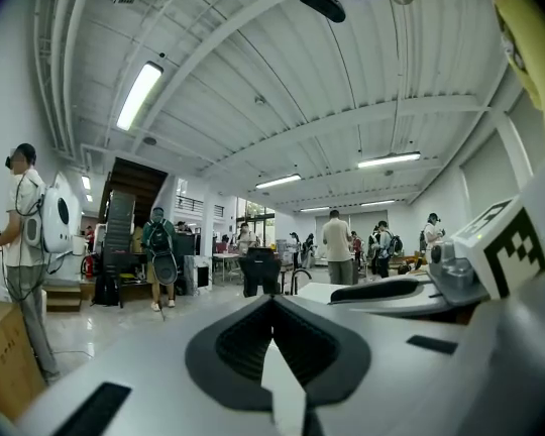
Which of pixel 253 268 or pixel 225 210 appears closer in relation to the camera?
pixel 253 268

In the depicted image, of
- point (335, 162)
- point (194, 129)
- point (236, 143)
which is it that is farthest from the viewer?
point (335, 162)

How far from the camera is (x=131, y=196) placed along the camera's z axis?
235.7cm

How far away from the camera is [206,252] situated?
3.449 m

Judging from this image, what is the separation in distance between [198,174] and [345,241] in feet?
11.715

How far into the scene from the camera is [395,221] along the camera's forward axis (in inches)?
182.20

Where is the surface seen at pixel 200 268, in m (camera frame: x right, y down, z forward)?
(-1.490, 1.055, 2.873)

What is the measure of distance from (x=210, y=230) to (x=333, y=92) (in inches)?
143.92

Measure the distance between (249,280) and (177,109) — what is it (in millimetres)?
2548

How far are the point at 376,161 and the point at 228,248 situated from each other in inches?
165.67

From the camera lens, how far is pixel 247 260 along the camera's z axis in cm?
176.6

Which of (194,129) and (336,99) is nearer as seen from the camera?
(336,99)

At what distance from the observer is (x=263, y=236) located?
15.959ft

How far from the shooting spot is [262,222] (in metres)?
4.983

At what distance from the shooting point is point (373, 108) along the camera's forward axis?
5.212ft

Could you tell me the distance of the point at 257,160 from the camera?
3191 millimetres

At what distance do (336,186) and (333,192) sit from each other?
1.751 feet

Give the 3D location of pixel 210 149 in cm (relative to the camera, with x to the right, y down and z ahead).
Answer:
(-120.2, -134.1, 271.4)

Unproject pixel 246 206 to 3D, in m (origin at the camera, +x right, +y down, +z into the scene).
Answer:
(-0.887, -0.405, 5.207)

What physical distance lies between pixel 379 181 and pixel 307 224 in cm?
266.7

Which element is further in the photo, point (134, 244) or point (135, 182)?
point (135, 182)

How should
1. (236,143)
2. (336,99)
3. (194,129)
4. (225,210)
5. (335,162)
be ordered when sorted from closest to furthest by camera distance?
(336,99) → (194,129) → (236,143) → (335,162) → (225,210)

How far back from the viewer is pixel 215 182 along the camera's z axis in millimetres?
3916
